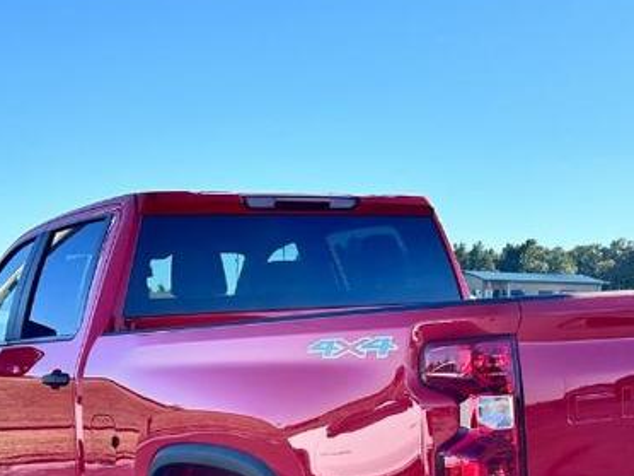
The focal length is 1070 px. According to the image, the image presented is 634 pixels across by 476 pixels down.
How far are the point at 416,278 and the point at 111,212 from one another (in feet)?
4.49

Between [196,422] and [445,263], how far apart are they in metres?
1.99

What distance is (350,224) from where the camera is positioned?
4.82 metres

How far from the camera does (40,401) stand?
14.9 feet

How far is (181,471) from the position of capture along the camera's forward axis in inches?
138

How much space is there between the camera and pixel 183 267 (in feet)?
14.5

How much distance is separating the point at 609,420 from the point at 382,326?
23.4 inches

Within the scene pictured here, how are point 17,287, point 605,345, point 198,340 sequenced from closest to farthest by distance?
point 605,345, point 198,340, point 17,287

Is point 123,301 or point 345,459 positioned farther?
point 123,301

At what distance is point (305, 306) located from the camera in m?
4.57

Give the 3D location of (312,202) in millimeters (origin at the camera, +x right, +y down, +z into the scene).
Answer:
(-15, -149, 4698)

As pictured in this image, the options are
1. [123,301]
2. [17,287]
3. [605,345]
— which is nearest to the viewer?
[605,345]

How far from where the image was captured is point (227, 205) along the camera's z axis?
4.55 meters

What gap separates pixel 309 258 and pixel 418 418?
2.25 m

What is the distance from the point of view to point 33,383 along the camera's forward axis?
180 inches

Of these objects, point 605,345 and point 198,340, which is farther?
point 198,340

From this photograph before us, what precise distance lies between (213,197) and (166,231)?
256mm

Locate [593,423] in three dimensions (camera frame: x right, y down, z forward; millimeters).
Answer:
(663, 443, 2506)

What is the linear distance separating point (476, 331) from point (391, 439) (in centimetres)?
33

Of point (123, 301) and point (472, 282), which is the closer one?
point (123, 301)

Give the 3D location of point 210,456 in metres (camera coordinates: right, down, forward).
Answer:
(-0.32, 0.65, 3.16)

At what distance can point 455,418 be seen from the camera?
2423 millimetres

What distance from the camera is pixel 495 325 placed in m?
2.45
